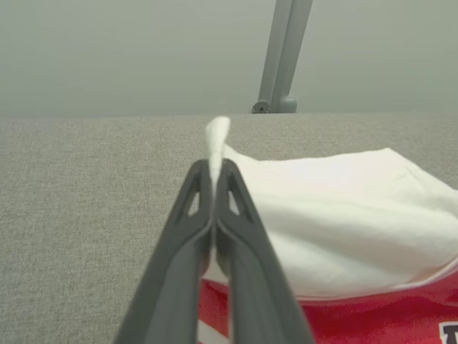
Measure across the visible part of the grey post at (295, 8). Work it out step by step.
Real span ≈ 6.0 cm
Endpoints: (275, 4), (309, 11)
Span in the image = √((309 - 275)² + (11 - 4)²) = 35 px
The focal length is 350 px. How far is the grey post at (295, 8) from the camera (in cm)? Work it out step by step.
Distance = focal length × real span / span in the image = 350 × 6.0 / 35 = 60.0 cm
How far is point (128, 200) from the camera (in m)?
0.256
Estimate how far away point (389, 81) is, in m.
0.696
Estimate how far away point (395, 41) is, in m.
0.645
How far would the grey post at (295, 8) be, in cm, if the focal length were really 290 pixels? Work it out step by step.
Distance = focal length × real span / span in the image = 290 × 6.0 / 35 = 49.7 cm
